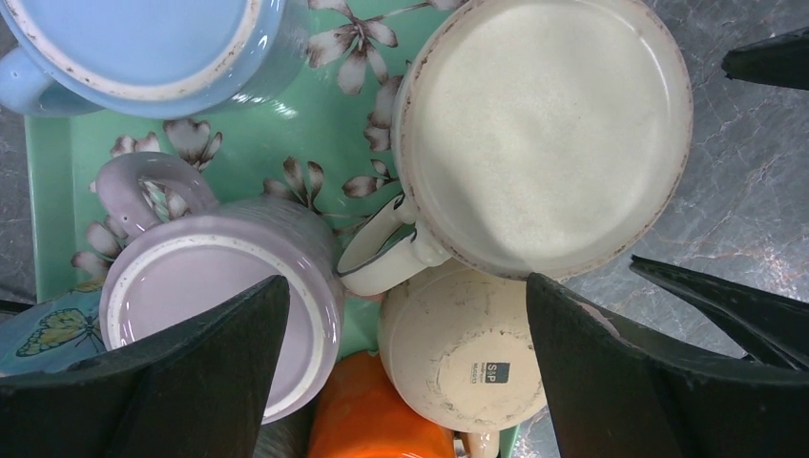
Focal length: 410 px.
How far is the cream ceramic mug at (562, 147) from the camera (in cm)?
14.0
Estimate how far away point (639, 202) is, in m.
0.14
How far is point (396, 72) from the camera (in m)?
0.23
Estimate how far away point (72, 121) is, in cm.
22.9
